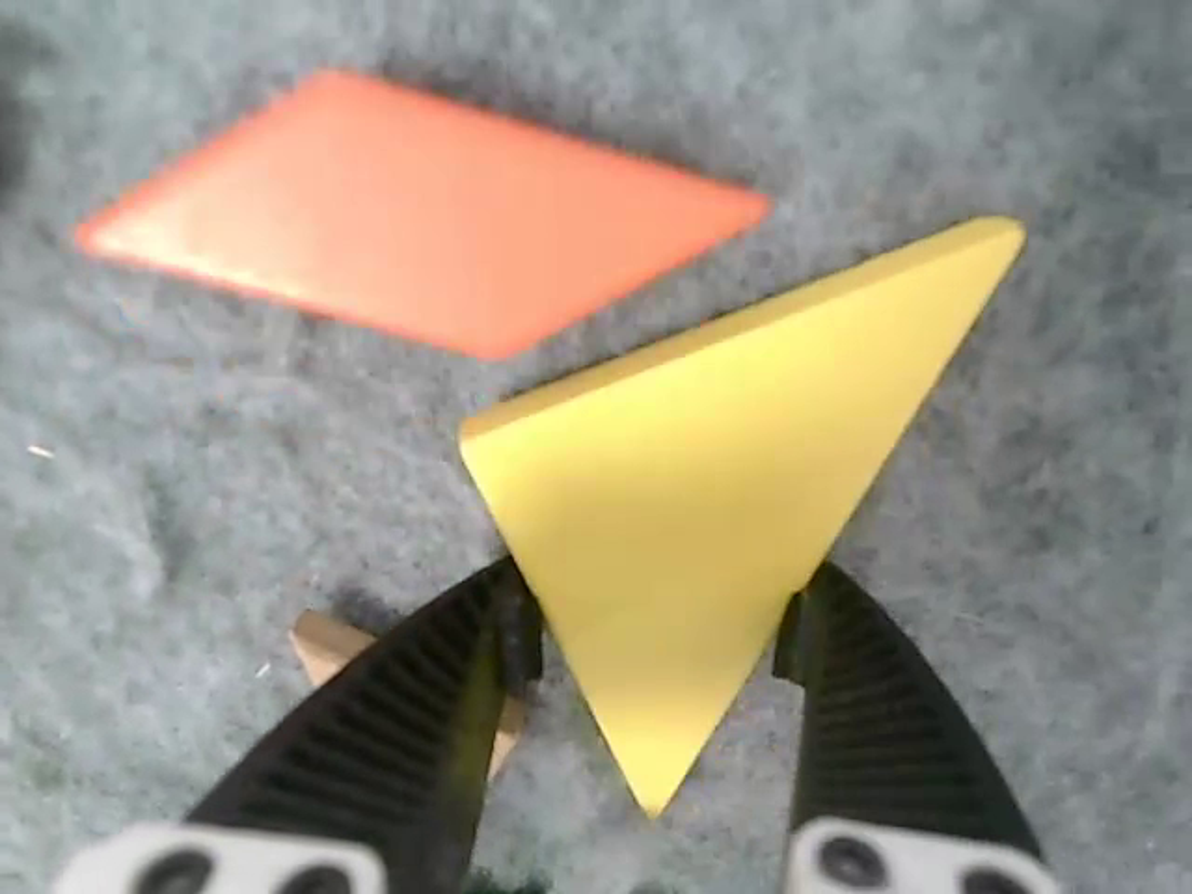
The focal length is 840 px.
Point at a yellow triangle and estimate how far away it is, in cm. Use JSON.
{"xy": [710, 503], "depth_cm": 10.9}
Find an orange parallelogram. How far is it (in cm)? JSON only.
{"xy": [421, 233], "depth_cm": 9.3}
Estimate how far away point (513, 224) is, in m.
0.093
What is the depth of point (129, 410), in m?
0.113
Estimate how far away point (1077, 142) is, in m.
0.101
